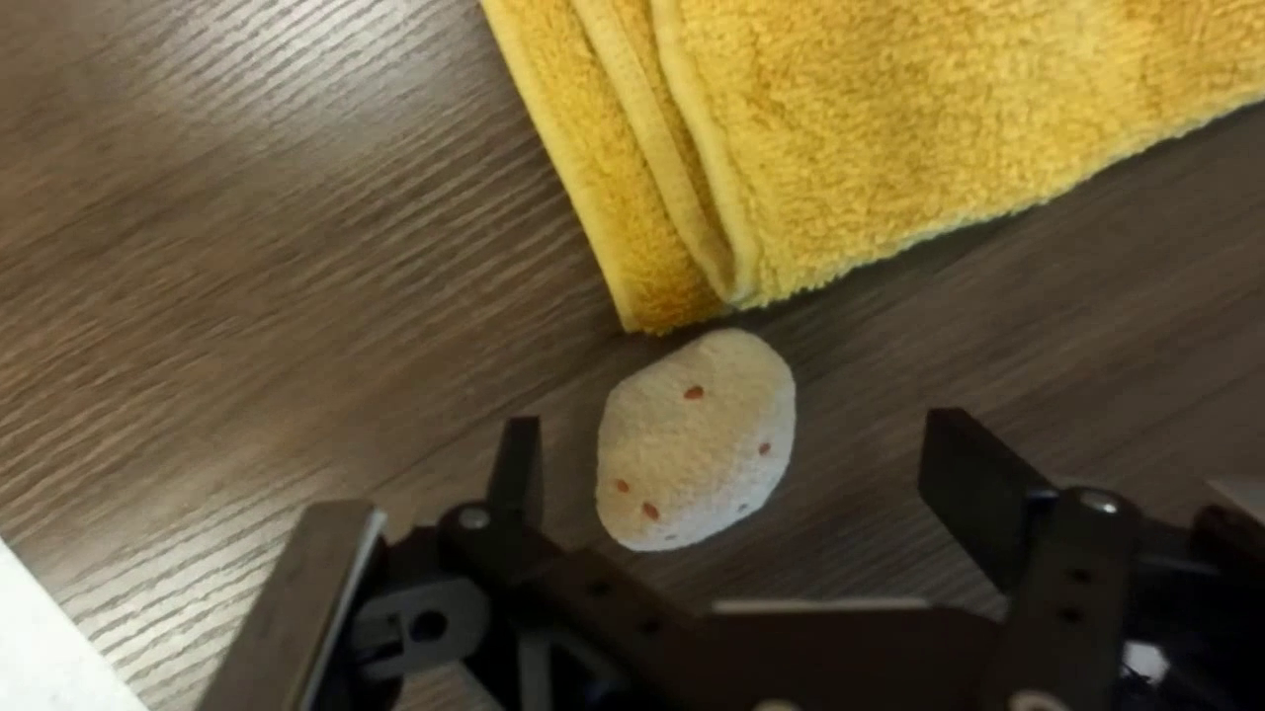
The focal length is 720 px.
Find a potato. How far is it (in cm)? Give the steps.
Pixel: (697, 445)
Edges: (595, 498), (796, 386)
Span in the image = √((796 - 595)² + (498 - 386)²) = 230 px
Actual span ≈ 5.2 cm
Depth = focal length · actual span / span in the image = 720 · 5.2 / 230 = 16.3 cm
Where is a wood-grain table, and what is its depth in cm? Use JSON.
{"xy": [246, 247], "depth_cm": 17.3}
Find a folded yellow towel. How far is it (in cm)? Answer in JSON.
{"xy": [890, 127], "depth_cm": 15.5}
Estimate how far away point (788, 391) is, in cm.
16.2
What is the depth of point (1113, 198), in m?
0.171
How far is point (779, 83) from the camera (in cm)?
15.5
